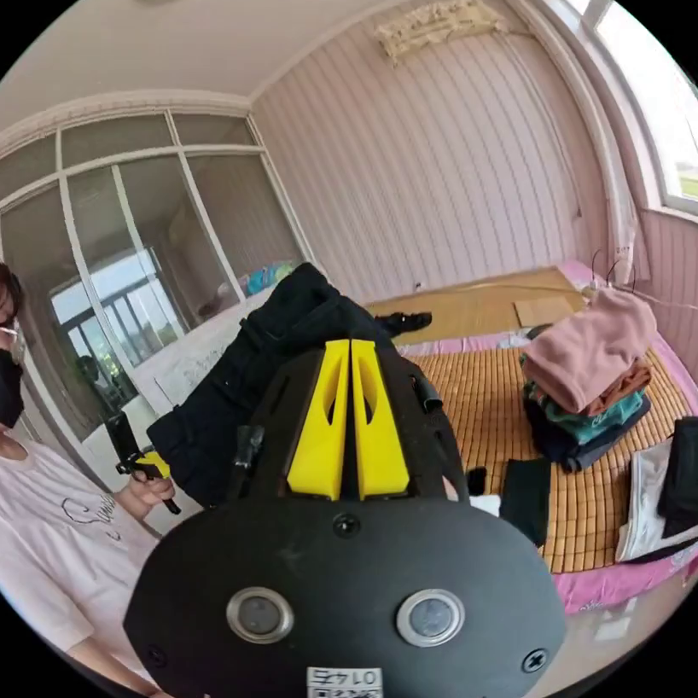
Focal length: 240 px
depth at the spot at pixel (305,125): 1.88 metres
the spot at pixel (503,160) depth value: 1.40 metres
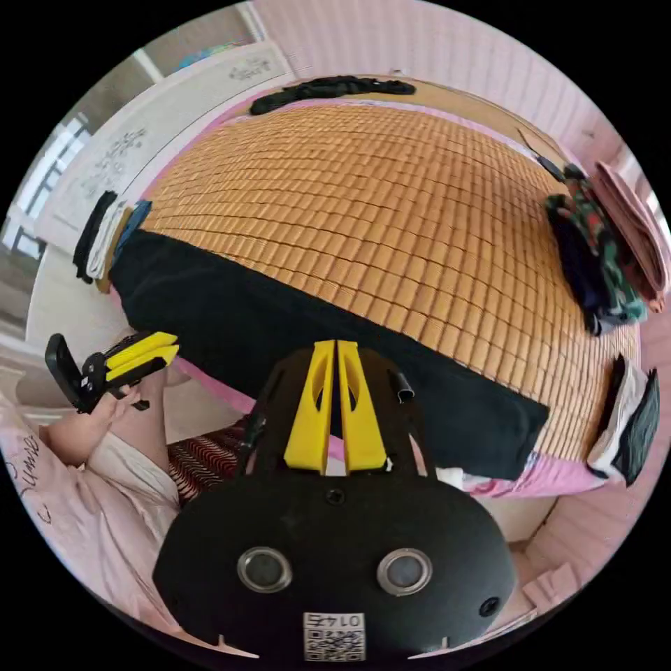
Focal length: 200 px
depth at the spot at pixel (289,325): 0.30 metres
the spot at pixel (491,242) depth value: 0.28 metres
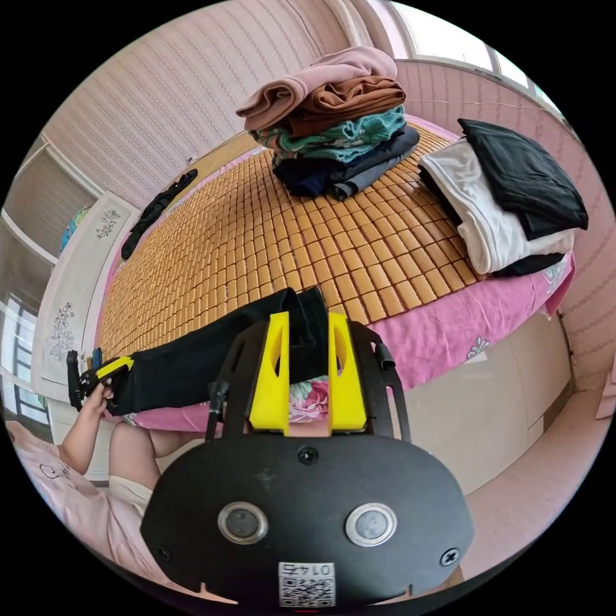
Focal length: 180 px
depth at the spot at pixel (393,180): 0.34 metres
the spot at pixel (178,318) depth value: 0.42 metres
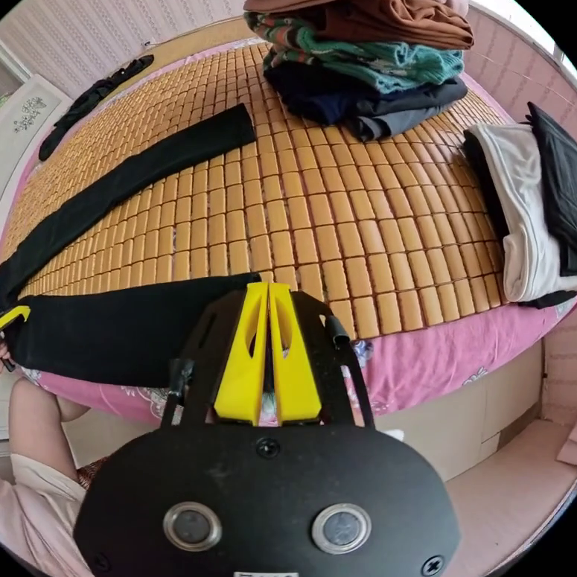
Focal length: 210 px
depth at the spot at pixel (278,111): 0.32 metres
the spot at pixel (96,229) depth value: 0.31 metres
